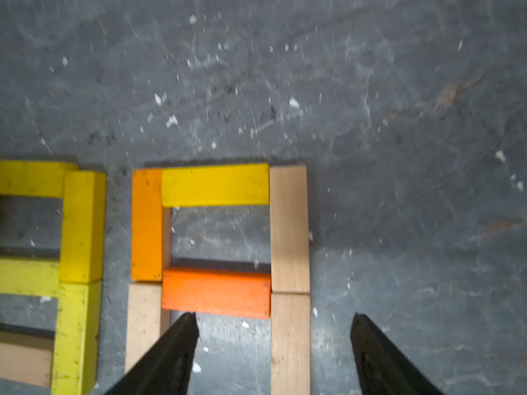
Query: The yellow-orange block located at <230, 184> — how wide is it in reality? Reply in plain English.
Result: The real width of the yellow-orange block located at <230, 184> is roughly 0.030 m.
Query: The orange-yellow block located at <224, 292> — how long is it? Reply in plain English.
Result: Physically, the orange-yellow block located at <224, 292> is about 0.089 m in length.
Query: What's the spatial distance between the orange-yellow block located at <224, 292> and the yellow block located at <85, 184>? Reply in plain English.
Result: Measured point to point, the orange-yellow block located at <224, 292> and the yellow block located at <85, 184> are 0.151 m apart.
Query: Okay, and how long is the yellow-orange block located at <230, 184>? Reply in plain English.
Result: The longest side of the yellow-orange block located at <230, 184> is approximately 0.089 m.
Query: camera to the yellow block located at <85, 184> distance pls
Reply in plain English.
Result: From where the picture was taken, the yellow block located at <85, 184> is about 0.194 m away.
